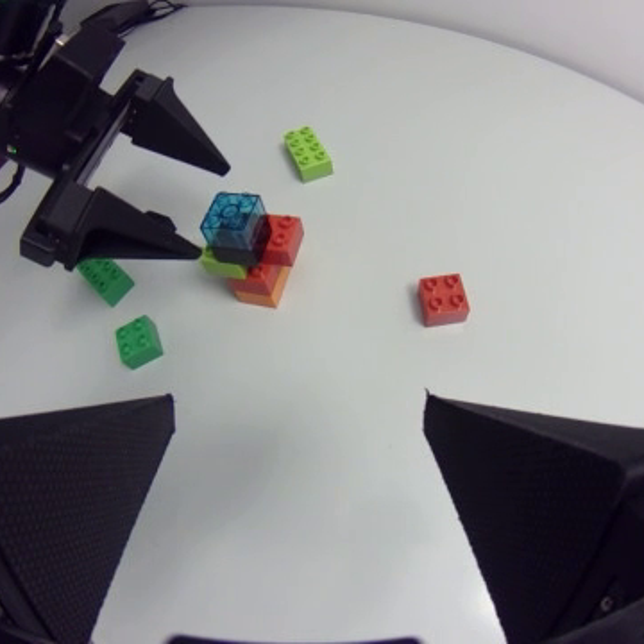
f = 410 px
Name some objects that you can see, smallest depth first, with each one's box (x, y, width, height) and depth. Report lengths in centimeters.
blue transparent toy brick: [200, 193, 65, 56], 24.2 cm
orange toy brick: [261, 215, 43, 52], 27.4 cm
orange toy brick: [419, 274, 51, 53], 27.6 cm
lime green toy brick: [200, 247, 47, 32], 28.6 cm
red toy brick: [227, 263, 56, 32], 29.0 cm
green toy brick: [114, 315, 49, 54], 29.9 cm
green toy brick: [77, 259, 57, 47], 33.8 cm
lime green toy brick: [284, 127, 49, 55], 37.2 cm

